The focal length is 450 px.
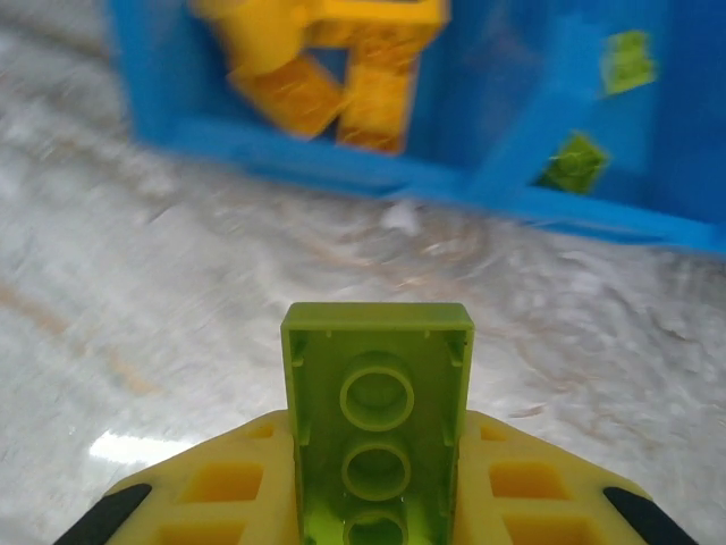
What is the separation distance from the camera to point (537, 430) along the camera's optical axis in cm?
28.5

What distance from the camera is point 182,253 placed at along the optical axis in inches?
9.06

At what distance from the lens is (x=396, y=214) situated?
0.26m

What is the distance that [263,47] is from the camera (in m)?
0.19

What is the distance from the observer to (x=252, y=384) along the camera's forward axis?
9.51 inches

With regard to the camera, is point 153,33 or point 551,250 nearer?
point 153,33

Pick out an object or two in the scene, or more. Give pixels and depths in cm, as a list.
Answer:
- lime brick (377, 397): 7.9 cm

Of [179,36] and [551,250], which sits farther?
[551,250]

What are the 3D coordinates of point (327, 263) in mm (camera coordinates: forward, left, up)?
(248, 23, 5)

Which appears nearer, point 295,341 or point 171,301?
point 295,341

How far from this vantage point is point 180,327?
0.23m

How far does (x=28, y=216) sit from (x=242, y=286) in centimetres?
10.6

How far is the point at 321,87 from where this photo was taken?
21.9 cm

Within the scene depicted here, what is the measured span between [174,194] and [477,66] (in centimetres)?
16.2

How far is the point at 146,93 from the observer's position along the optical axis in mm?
157

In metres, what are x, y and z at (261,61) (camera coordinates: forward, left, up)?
(0.197, 0.048, 0.094)

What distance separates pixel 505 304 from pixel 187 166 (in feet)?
0.65

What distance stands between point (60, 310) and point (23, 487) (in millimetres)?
89
